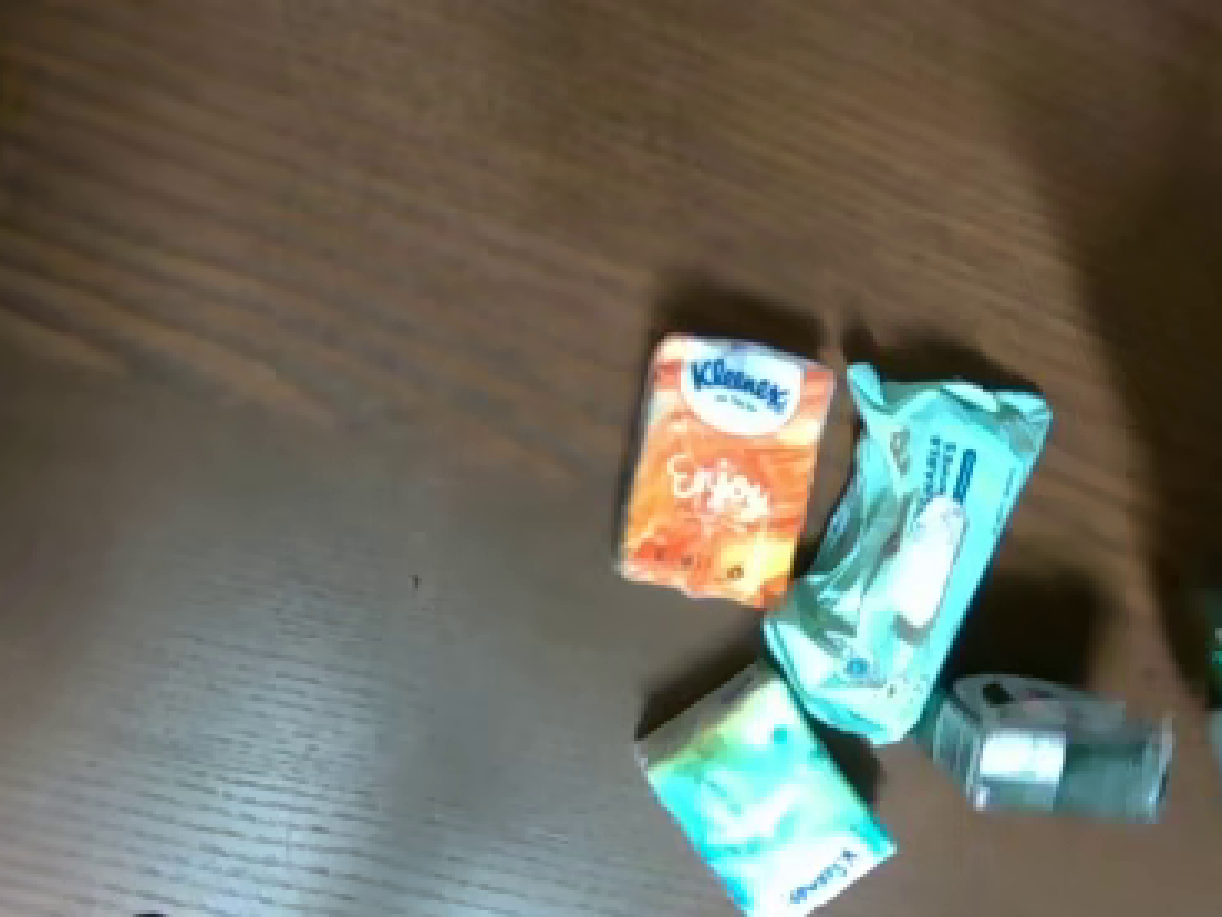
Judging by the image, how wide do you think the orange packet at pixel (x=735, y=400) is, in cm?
5 cm
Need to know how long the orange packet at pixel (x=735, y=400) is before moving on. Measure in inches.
3 in
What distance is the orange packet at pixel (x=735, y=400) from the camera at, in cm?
31 cm
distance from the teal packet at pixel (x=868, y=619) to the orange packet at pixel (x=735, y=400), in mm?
77 mm
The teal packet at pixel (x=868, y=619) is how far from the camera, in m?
0.33 m
